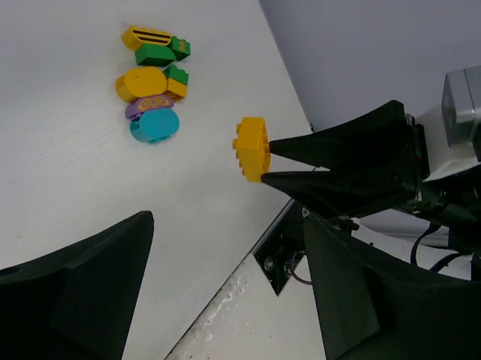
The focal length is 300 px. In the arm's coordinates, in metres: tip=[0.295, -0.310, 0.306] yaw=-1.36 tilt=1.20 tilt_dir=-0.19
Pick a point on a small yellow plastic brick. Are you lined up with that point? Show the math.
Small yellow plastic brick: at (251, 144)
Where the gripper would land, going straight down: (66, 222)
Error right in the image: about 0.073 m
Error up in the image: about 0.064 m
Image right, in the arm's axes = (cos(yaw), sin(yaw)) = (cos(-1.36), sin(-1.36)) = (0.209, -0.978)
Image up, in the arm's axes = (-sin(yaw), cos(yaw)) = (0.978, 0.209)
Move = error right * image right + error up * image up = 0.073 * (0.209, -0.978) + 0.064 * (0.978, 0.209) = (0.078, -0.058) m
Goal = tip + move = (0.295, -0.310) + (0.078, -0.058) = (0.373, -0.368) m
Distance to move = sqrt(0.078^2 + (-0.058)^2) = 0.097 m
Lined up (within 0.02 m)? 0.097 >= 0.02, so no
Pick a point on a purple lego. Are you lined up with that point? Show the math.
Purple lego: at (154, 101)
Where the gripper would land, going straight down: (66, 222)
Error right in the image: about 0.084 m
Error up in the image: about 0.165 m
Image right, in the arm's axes = (cos(yaw), sin(yaw)) = (cos(-1.36), sin(-1.36)) = (0.209, -0.978)
Image up, in the arm's axes = (-sin(yaw), cos(yaw)) = (0.978, 0.209)
Move = error right * image right + error up * image up = 0.084 * (0.209, -0.978) + 0.165 * (0.978, 0.209) = (0.179, -0.048) m
Goal = tip + move = (0.295, -0.310) + (0.179, -0.048) = (0.474, -0.358) m
Distance to move = sqrt(0.179^2 + (-0.048)^2) = 0.185 m
Lined up (within 0.02 m)? 0.185 >= 0.02, so no
